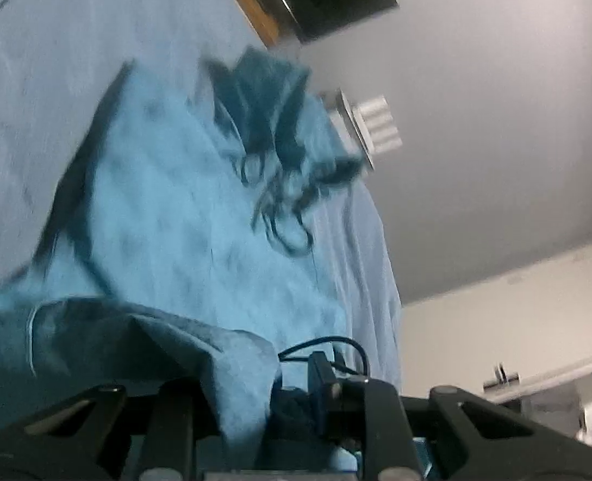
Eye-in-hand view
What's the depth to the point at x=228, y=418 (inches)? Roughly is fine. 3
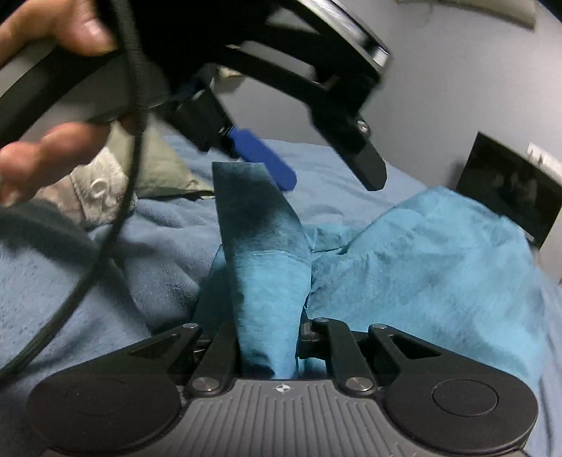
What's the depth to the point at x=397, y=34 (inches)? Roughly is fine. 62
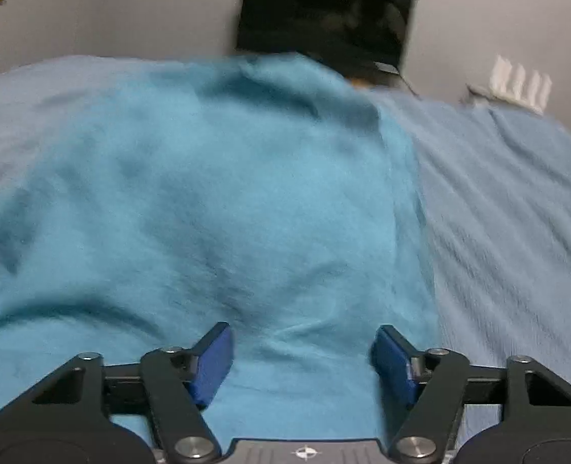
What's the depth to the point at x=138, y=176 (inches)? Roughly is fine. 8
